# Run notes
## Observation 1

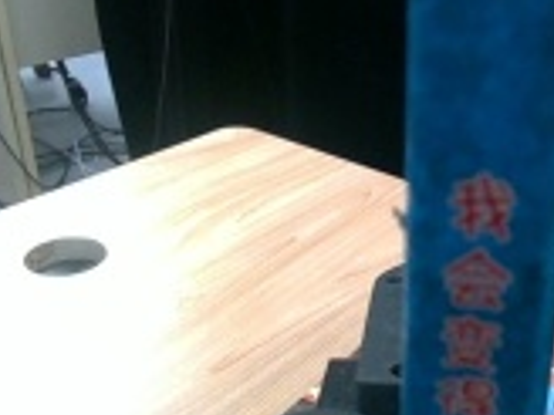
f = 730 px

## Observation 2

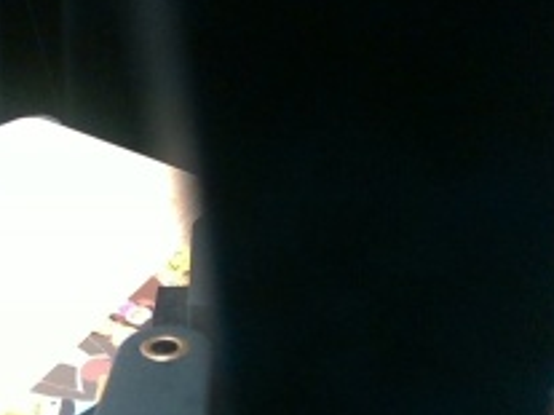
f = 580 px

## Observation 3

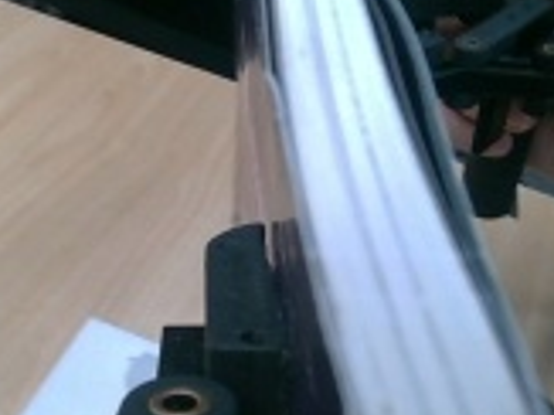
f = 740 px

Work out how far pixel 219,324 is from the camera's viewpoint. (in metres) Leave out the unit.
0.085
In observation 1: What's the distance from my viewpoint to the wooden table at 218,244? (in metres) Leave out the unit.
0.525
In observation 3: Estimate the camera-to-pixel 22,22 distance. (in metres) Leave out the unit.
0.597
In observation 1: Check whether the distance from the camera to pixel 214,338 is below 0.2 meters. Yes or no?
No
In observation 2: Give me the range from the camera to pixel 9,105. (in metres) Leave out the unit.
1.537
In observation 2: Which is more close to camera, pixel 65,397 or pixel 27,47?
pixel 65,397
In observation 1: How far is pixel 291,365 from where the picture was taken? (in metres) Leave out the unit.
0.404
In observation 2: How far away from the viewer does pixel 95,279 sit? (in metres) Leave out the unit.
0.445
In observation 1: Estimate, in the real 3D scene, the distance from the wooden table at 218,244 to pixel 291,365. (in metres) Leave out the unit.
0.143
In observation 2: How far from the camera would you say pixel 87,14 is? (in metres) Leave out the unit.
1.519
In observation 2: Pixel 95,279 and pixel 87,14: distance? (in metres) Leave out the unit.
1.273
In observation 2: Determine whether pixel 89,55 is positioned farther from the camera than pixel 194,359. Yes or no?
Yes
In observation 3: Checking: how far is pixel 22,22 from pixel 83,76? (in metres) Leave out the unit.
0.090
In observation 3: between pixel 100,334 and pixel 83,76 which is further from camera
pixel 83,76
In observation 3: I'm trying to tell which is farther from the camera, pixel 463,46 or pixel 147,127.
pixel 147,127
